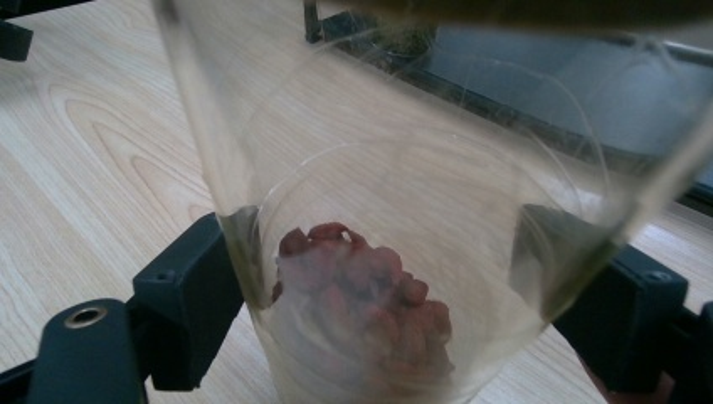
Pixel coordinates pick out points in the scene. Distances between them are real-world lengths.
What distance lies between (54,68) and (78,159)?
0.408 feet

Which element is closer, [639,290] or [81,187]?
[639,290]

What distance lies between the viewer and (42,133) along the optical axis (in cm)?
22.7

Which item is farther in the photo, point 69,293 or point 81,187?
point 81,187

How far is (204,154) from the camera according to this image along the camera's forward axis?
0.229 m

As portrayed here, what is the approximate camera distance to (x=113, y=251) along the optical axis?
172 millimetres

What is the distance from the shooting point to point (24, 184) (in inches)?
7.79

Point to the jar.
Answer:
(396, 219)

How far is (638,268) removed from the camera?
68mm

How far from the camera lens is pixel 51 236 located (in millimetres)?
176

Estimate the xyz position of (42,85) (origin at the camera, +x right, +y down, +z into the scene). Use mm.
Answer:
(-228, -85, 264)

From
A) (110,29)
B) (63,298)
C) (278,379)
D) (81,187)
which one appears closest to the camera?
(278,379)

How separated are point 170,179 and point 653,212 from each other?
0.906ft

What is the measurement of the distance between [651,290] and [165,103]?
280 mm

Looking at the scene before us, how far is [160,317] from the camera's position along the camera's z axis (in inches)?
2.53

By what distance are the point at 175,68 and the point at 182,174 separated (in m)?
0.122

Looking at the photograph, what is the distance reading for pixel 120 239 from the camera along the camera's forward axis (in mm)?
176

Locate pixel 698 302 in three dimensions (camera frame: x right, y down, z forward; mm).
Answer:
(160, 47, 170)
